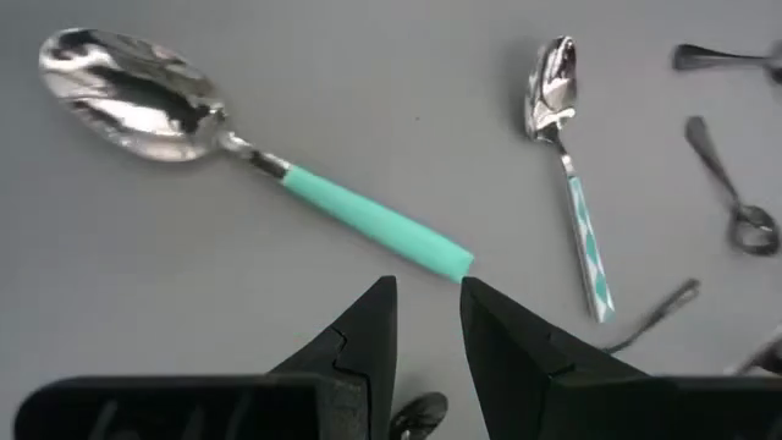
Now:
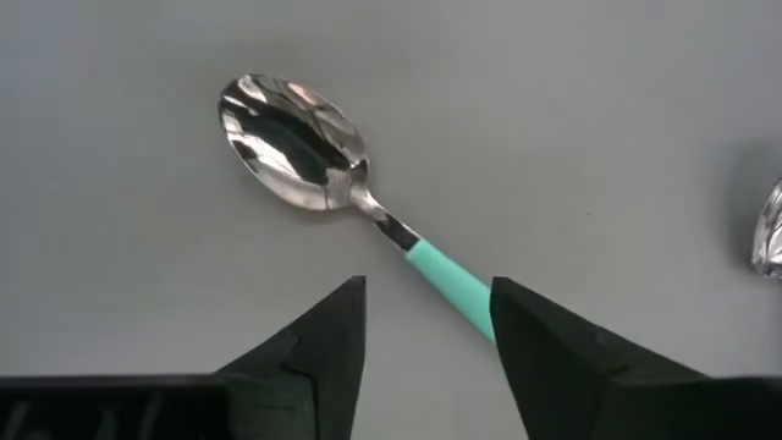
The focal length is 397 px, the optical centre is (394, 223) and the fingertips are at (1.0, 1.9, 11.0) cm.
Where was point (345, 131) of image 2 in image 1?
[194, 78]
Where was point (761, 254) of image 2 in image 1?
[530, 124]
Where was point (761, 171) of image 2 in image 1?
[523, 55]
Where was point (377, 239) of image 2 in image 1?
[250, 174]
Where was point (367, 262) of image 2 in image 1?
[246, 196]
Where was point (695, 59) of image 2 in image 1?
out of view
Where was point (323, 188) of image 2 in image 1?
[188, 138]
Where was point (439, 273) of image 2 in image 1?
[315, 191]
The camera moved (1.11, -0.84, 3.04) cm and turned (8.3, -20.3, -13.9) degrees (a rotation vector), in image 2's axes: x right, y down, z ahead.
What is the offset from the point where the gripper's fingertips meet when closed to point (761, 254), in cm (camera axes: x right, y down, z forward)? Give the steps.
In image 1: (530, 124)
Lens distortion: small, but the parallax is too slight for a reliable depth
Estimated depth ≈ 14.7 cm
Right of the camera ≈ 13.8 cm
Down from the camera ≈ 1.2 cm
Offset = (right, down, depth) - fingertips = (13.8, 1.2, 14.7) - (1.0, 1.9, 11.0) = (12.8, -0.7, 3.7) cm
Between the fingers? no
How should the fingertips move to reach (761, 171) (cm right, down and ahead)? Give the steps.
In image 1: (523, 55)
Lens distortion: small, but the parallax is too slight for a reliable depth
Estimated depth ≈ 15.2 cm
Right of the camera ≈ 14.3 cm
Down from the camera ≈ -2.0 cm
Offset = (right, down, depth) - fingertips = (14.3, -2.0, 15.2) - (1.0, 1.9, 11.0) = (13.3, -3.9, 4.2) cm
Between the fingers? no
